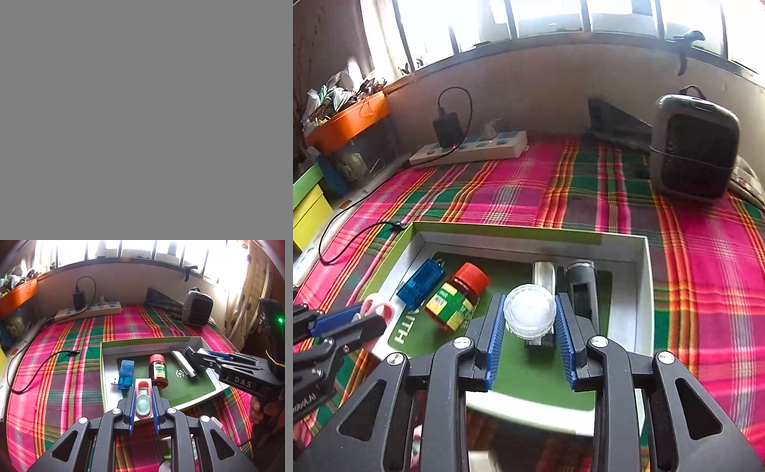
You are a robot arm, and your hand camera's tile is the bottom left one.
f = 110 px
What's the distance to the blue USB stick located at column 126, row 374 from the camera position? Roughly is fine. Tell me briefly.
About 176 mm from the camera.
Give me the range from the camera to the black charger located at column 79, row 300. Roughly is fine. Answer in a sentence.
It's roughly 297 mm from the lens.
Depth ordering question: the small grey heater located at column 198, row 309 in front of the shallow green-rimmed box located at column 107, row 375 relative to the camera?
No.
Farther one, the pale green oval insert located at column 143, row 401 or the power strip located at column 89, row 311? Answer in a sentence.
The power strip is the more distant one.
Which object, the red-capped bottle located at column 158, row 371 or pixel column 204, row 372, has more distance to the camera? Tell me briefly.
Pixel column 204, row 372.
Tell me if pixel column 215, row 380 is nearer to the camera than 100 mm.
No.
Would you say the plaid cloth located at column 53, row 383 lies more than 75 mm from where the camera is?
Yes.
